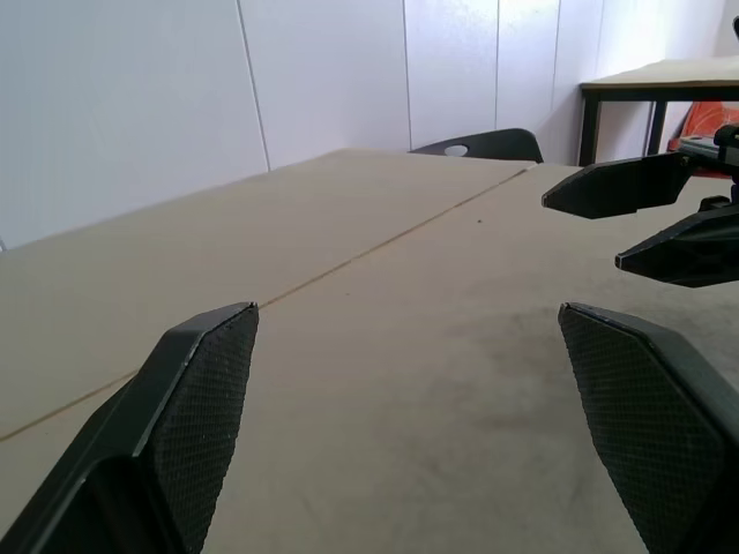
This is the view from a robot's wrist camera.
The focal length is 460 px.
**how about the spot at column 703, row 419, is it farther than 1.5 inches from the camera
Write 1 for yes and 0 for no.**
1

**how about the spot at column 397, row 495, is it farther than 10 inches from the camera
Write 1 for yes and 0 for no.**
0

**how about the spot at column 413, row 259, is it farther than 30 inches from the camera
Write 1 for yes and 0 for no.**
0

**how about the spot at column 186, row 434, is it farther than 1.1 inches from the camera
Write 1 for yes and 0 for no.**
1

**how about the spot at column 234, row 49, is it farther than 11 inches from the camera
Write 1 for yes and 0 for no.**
1

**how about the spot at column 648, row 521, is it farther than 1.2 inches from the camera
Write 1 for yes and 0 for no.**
1

